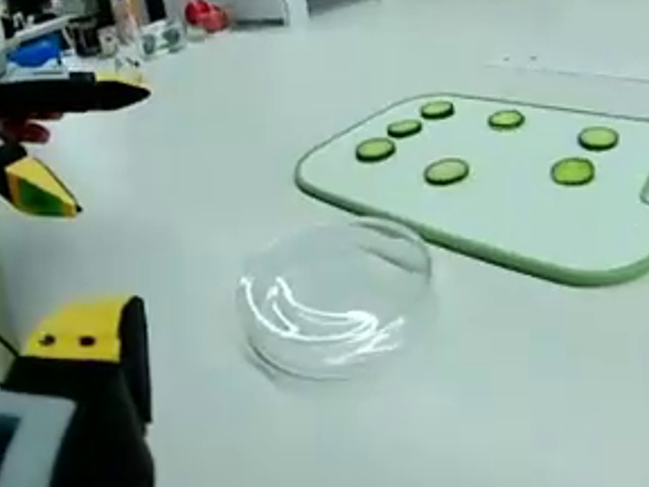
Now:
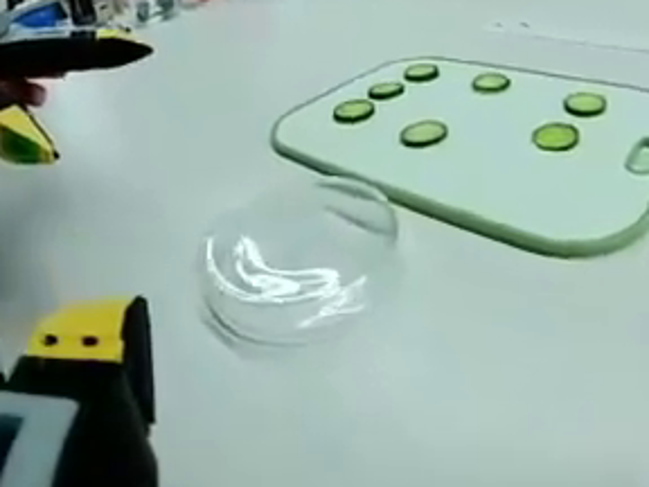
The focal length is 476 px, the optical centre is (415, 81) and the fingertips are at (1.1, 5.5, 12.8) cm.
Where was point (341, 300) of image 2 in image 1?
[377, 339]
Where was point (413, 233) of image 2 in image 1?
[446, 270]
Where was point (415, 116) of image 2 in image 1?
[436, 153]
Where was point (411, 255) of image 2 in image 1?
[444, 293]
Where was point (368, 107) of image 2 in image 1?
[389, 145]
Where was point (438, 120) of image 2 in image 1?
[458, 158]
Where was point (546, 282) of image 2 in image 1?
[567, 314]
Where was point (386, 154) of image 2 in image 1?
[411, 192]
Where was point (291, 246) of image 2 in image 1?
[326, 286]
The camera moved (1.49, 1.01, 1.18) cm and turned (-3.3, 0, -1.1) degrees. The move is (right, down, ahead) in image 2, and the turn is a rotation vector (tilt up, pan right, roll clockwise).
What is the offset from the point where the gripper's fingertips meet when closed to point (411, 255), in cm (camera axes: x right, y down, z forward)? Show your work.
Match in image 1: (444, 293)
Lens distortion: large, but it has little effect on this depth
With the camera's turn undone = (444, 293) rotated by (3.3, 0, 1.1) degrees = (440, 261)
Shift in x = 440 − 411 = 29 px
Pixels from centre = 440 − 415 = 25 px
Depth = (focal length × move right − pixels from centre × move ahead) / shift = (476 × 1.49 − 25 × 1.18) / 29 = (709.24 − 29.5) / 29 = 679.74 / 29 = 23.4 cm
Right of the camera ≈ -0.2 cm
Down from the camera ≈ 9.0 cm
Offset = (right, down, depth) − fingertips = (-0.2, 9.0, 23.4) − (1.1, 5.5, 12.8) = (-1.3, 3.5, 10.6) cm
Between the fingers? no
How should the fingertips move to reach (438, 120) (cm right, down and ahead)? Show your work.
Match in image 1: (458, 158)
Lens distortion: too large to triangulate
Depth ≈ 35.3 cm
Right of the camera = (x − centre x) × depth / focal length = (438 − 415) × 35.3 / 476 = 1.7 cm
Down from the camera = (y − centre y) × depth / focal length = (120 − 81) × 35.3 / 476 = 2.9 cm
Offset = (right, down, depth) − fingertips = (1.7, 2.9, 35.3) − (1.1, 5.5, 12.8) = (0.6, -2.6, 22.5) cm
Between the fingers? no
